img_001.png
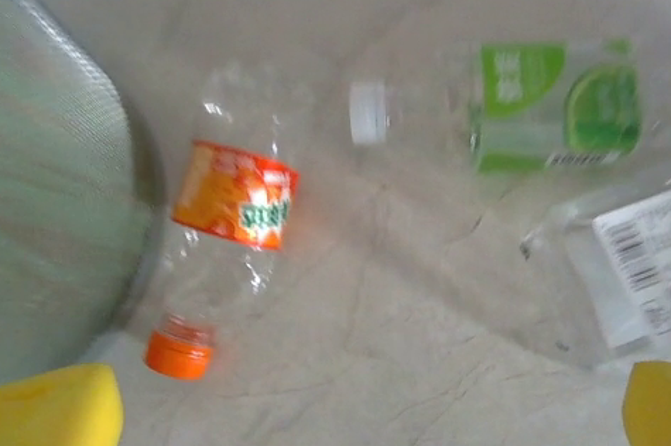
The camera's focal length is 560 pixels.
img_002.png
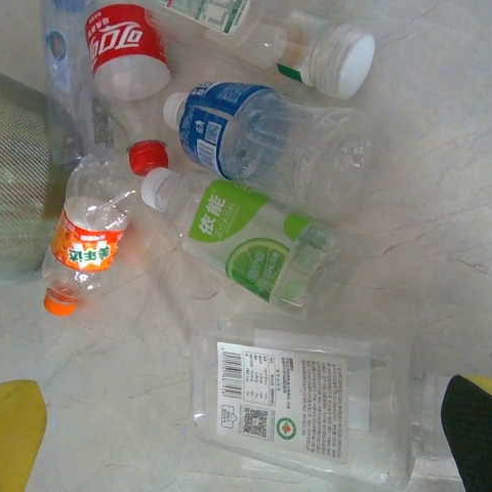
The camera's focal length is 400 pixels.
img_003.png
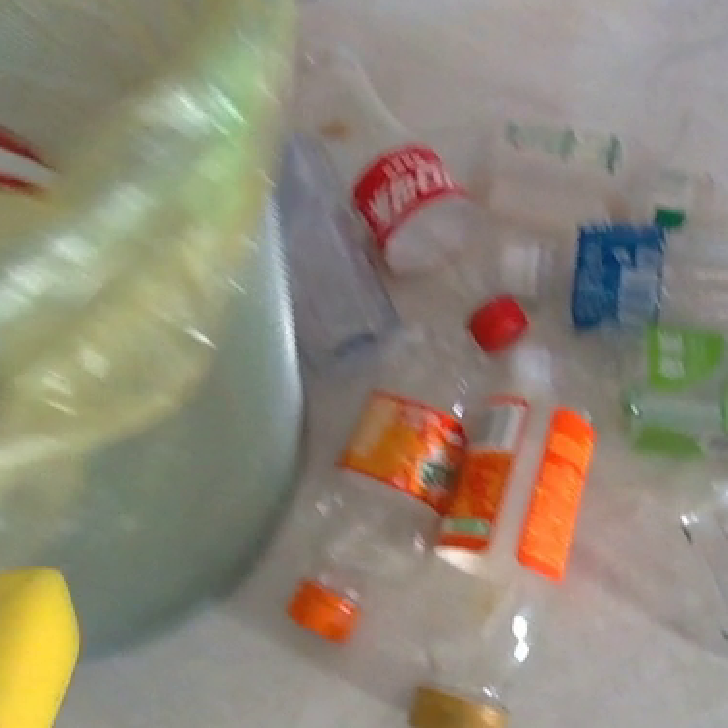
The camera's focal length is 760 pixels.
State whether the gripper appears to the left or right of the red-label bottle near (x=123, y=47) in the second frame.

Right

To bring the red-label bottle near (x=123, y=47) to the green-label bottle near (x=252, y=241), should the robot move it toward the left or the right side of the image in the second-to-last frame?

Right

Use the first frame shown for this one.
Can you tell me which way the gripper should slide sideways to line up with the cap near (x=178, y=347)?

Left

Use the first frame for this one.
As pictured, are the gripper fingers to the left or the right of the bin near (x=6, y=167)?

Right

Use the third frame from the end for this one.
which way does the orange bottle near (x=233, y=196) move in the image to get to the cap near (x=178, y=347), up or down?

Down

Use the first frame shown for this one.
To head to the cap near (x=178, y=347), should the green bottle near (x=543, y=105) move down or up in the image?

Down

